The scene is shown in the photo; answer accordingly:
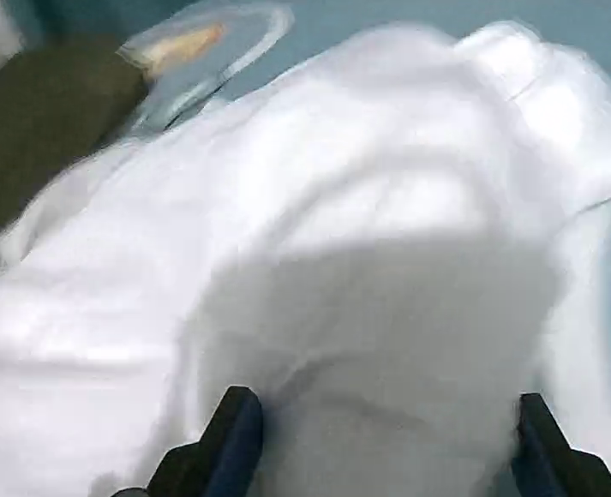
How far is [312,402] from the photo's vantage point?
12.1 cm

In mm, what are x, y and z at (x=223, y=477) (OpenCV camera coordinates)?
(-16, 41, 89)

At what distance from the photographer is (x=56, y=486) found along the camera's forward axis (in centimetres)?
14.1

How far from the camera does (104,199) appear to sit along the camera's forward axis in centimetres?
19.9

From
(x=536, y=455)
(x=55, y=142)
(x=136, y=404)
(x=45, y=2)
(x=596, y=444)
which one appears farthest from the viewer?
(x=45, y=2)

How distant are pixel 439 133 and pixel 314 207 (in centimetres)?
4.7

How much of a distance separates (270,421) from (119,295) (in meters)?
0.082

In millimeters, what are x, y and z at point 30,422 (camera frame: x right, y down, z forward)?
(-94, 56, 153)

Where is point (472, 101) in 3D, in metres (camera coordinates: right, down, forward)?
(0.056, -0.051, 0.170)

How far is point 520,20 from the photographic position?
342 mm

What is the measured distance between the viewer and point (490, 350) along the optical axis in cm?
12.4

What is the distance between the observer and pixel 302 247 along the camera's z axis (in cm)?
15.7

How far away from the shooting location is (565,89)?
183mm

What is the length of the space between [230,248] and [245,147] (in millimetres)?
37

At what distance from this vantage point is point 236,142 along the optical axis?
0.185 meters

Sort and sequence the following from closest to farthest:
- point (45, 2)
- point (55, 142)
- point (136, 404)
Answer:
point (136, 404)
point (55, 142)
point (45, 2)

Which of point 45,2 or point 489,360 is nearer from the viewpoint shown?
point 489,360

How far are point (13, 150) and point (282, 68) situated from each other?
0.208m

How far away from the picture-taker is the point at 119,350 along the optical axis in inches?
6.57

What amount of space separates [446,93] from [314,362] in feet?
0.339

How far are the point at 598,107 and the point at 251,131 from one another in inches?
5.31

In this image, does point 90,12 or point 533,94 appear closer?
point 533,94
